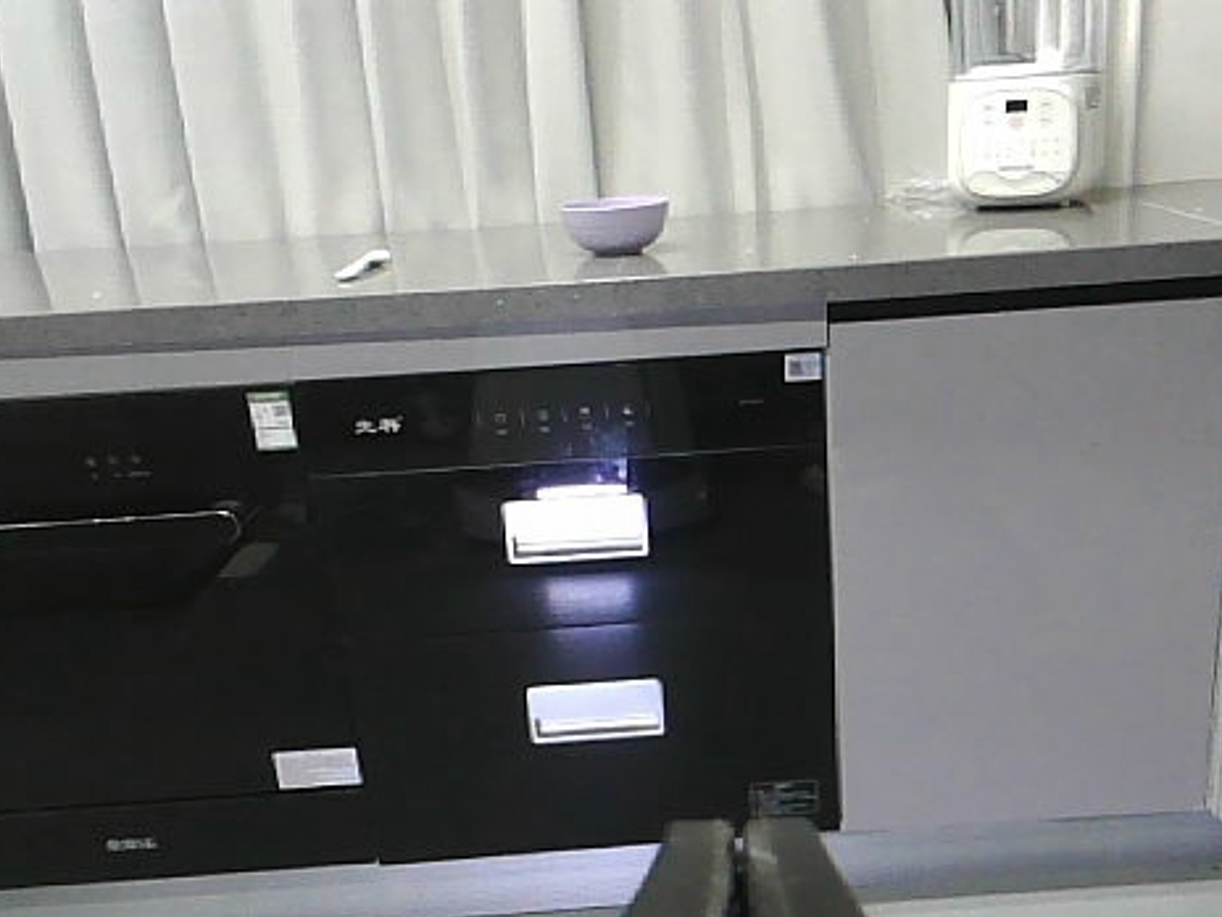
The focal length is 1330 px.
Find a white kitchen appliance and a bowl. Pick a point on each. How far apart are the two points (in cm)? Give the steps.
White kitchen appliance: pixel (1025, 125), depth ≈ 170.0 cm
Bowl: pixel (612, 225), depth ≈ 152.9 cm
Offset in the image plane ≈ 53.8 cm
Depth offset = 170.0 − 152.9 = 17.1 cm
Distance = √(offset in the image plane² + depth offset²) = √(53.8² + 17.1²) = 56.5 cm
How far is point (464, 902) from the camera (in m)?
1.72
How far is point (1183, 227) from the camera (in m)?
1.50
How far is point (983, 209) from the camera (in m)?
1.80
